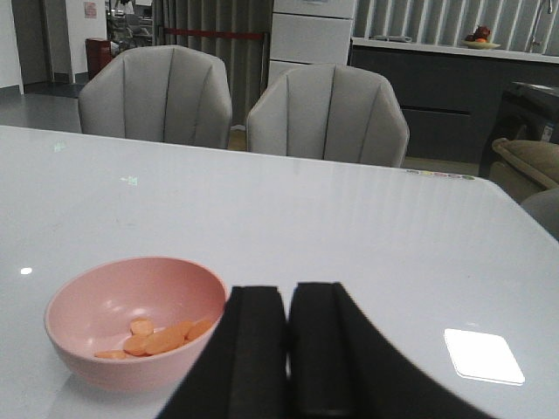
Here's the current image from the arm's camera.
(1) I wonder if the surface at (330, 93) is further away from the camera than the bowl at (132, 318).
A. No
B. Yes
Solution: B
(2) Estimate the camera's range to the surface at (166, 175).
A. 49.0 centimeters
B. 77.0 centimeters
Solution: B
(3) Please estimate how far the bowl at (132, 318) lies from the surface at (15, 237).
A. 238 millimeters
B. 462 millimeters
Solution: A
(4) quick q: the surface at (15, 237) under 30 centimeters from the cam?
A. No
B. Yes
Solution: A
